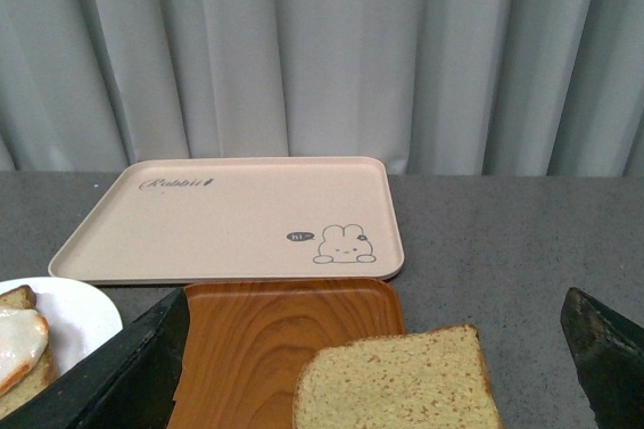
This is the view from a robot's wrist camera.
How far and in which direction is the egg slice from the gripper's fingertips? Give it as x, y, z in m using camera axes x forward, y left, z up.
(0.250, 0.260, -0.089)
